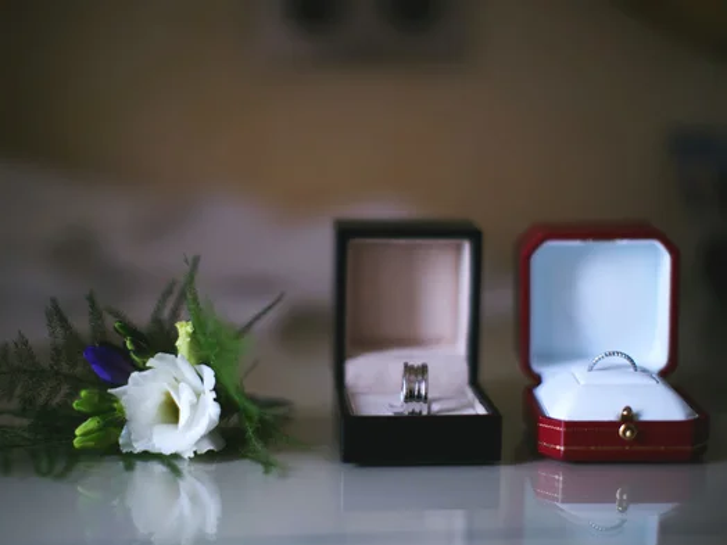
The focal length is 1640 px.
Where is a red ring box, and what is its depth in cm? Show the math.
Location: (597, 321)
Opposite edges: (577, 226), (627, 459)
Apparent size = sqrt((627 - 577)^2 + (459 - 226)^2) = 238 px
Actual size: about 9.5 cm
Depth = focal length * actual size / apparent size = 1640 * 9.5 / 238 = 65.5 cm
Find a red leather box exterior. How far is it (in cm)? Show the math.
Location: (605, 431)
Opposite edges: (563, 226), (630, 459)
Apparent size = sqrt((630 - 563)^2 + (459 - 226)^2) = 242 px
Actual size: about 9.0 cm
Depth = focal length * actual size / apparent size = 1640 * 9.0 / 242 = 61.0 cm
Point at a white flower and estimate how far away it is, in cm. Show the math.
Location: (169, 408)
Opposite edges: (125, 384), (222, 441)
Apparent size = sqrt((222 - 125)^2 + (441 - 384)^2) = 113 px
Actual size: about 4.1 cm
Depth = focal length * actual size / apparent size = 1640 * 4.1 / 113 = 59.5 cm
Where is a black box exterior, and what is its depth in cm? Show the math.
Location: (414, 427)
Opposite edges: (397, 219), (425, 463)
Apparent size = sqrt((425 - 397)^2 + (463 - 219)^2) = 246 px
Actual size: about 9.0 cm
Depth = focal length * actual size / apparent size = 1640 * 9.0 / 246 = 60.0 cm
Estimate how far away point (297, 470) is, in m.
0.604
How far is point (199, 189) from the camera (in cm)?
70.7
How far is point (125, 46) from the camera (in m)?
0.694
